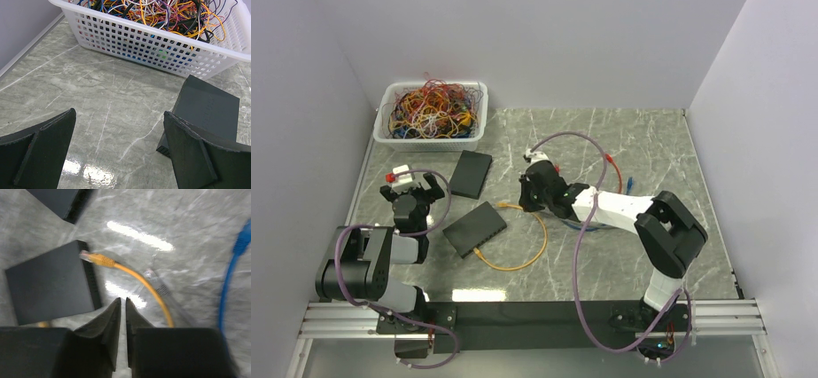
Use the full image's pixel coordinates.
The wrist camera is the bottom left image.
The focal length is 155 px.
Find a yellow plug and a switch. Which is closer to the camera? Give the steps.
Yellow plug: at (96, 259), depth ~ 19.7 cm
Switch: at (47, 287), depth ~ 23.0 cm
Compare the depths: 19.7 < 23.0
Answer: yellow plug
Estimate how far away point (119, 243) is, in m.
0.21
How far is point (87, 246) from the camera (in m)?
0.23
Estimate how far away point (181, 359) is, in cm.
3.0
